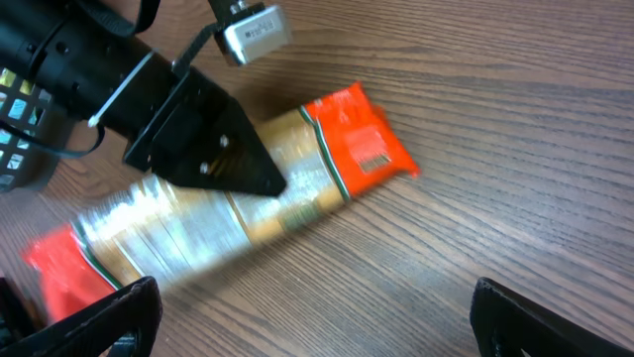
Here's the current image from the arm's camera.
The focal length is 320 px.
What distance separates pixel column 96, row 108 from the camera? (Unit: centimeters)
17.7

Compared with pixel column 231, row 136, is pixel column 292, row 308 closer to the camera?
No.

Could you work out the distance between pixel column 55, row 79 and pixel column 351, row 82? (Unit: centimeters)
22.9

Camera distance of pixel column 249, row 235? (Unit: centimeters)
25.1

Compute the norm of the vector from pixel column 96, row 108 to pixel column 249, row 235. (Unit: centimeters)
13.2

